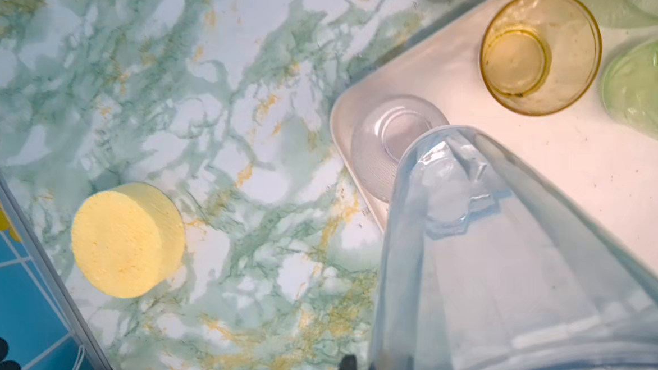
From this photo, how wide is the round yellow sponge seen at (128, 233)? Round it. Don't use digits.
Eleven centimetres.
